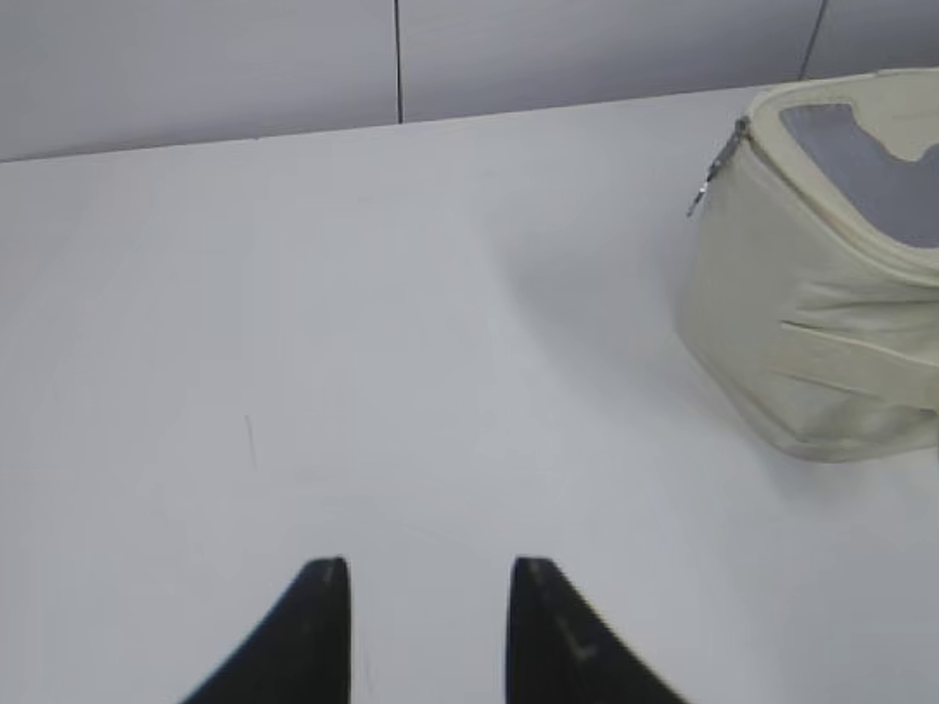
**Question:** The zipper seen at <740, 130> sideways from the fingers: how far?
**Answer:** Right by 15.9 cm

**Question:** Give the depth of the zipper seen at <740, 130> relative to the camera.
**Answer:** 42.2 cm

